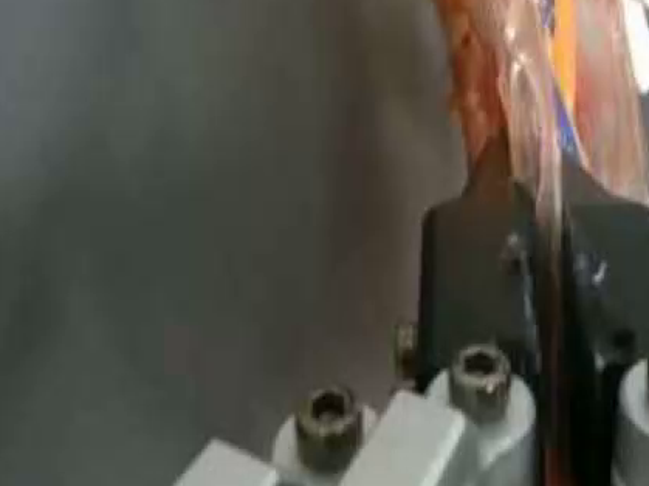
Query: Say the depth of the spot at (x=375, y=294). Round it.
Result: 17 cm
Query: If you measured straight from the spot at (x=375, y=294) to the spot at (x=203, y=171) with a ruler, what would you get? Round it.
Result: 5 cm
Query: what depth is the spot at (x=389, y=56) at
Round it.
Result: 19 cm
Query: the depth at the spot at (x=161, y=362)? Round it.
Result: 12 cm
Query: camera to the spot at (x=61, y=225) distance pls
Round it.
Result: 12 cm
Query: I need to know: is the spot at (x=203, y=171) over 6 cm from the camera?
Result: yes
